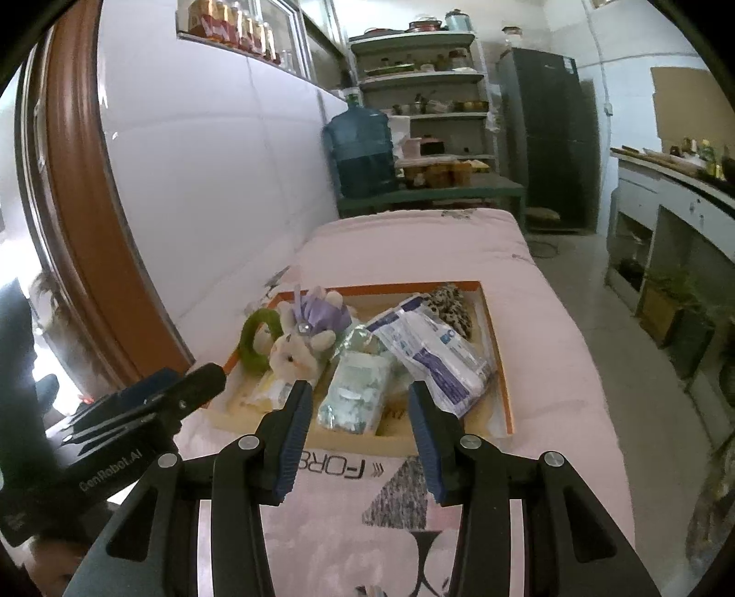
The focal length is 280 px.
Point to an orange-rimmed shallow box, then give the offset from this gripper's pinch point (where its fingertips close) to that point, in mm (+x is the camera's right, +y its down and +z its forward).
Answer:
(508, 404), offset (116, 36, 69)

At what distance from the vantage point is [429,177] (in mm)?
1069

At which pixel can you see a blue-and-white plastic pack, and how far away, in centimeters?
[441, 354], 23.3 centimeters

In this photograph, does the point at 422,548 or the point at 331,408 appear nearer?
the point at 422,548

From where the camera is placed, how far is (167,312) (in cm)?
33.0

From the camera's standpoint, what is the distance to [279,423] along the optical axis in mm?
86

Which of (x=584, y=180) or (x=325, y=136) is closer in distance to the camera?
(x=325, y=136)

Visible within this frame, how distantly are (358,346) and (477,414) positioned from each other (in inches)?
5.39

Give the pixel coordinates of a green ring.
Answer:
[255,356]

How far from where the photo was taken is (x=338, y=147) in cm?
105.4

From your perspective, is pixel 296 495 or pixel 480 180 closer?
pixel 296 495

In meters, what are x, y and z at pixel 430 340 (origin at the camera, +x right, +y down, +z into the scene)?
(0.058, 0.023, 0.239)

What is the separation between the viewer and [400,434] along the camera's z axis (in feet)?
0.76

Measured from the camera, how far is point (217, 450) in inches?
9.42

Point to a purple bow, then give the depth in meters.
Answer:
(322, 312), 0.273 meters

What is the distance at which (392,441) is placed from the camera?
197 mm

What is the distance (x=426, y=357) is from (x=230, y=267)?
1.338 feet

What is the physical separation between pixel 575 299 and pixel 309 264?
1.32 metres

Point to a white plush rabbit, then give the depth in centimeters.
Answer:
(294,356), 26.2 centimeters

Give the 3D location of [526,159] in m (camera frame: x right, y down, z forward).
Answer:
(1.183, -1.113, 1.571)

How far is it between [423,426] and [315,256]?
0.57 meters

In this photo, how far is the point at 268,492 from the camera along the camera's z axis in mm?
61
